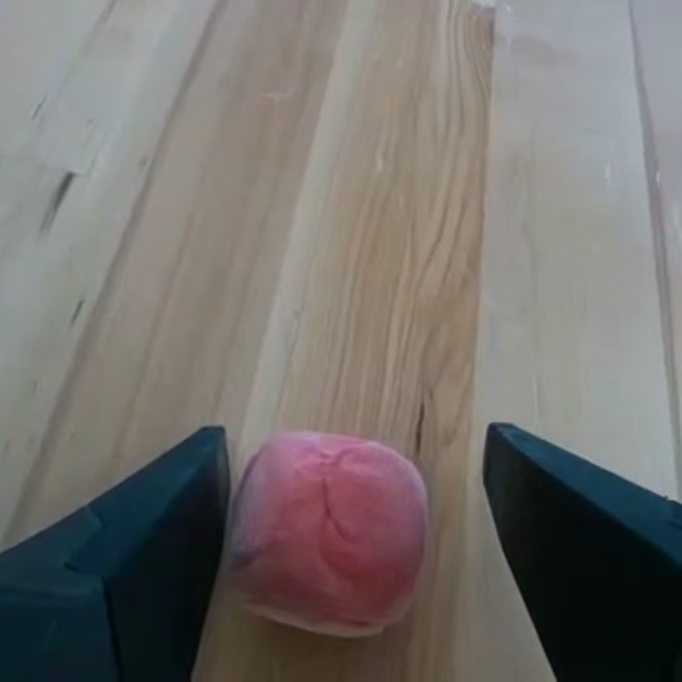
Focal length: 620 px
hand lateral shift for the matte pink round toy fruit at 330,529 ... Left by 0.2 inches
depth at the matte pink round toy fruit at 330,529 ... 3.6 inches
